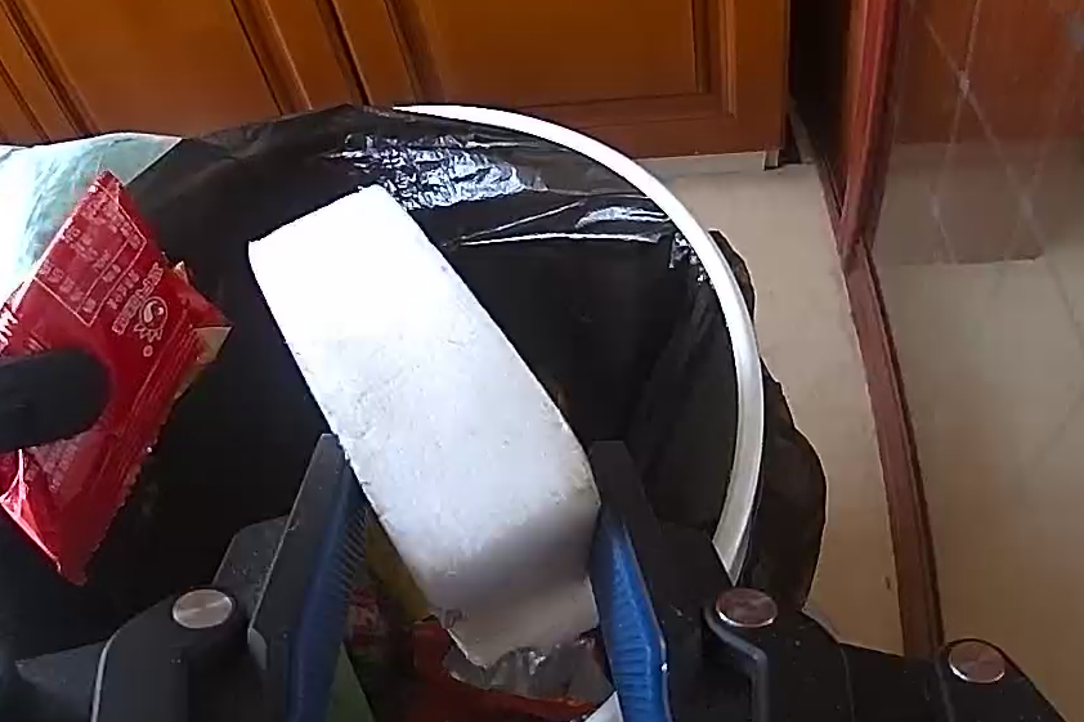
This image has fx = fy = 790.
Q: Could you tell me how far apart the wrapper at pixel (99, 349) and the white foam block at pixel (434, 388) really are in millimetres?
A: 91 mm
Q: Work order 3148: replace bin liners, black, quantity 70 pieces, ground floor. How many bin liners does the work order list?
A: The work order lists 70 pieces.
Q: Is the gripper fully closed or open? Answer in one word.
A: Open
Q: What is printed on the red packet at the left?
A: It has small pale lettering and a little round cartoon-like logo.
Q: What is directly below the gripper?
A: A bin lined with a black bag
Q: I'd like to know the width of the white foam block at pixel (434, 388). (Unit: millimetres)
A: 29 mm
